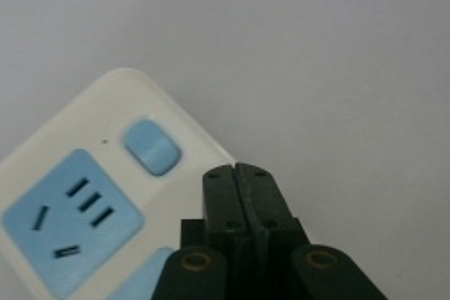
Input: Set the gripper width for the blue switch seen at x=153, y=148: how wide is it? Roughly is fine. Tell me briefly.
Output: Approximately 1 centimetre.
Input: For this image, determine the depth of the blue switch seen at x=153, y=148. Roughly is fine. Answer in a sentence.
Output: That's 12 centimetres.
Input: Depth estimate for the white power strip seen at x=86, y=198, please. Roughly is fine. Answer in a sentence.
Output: It's 12 centimetres away.
